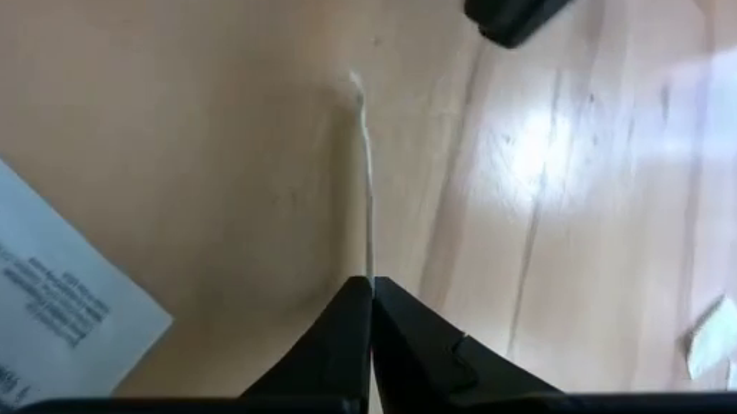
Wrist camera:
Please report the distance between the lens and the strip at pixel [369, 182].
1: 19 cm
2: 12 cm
2
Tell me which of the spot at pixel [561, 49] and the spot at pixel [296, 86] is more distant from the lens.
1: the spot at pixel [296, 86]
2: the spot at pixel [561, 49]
2
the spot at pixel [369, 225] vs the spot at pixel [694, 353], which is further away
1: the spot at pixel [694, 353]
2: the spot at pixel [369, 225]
1
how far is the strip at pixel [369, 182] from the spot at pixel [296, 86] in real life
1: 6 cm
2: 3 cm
2
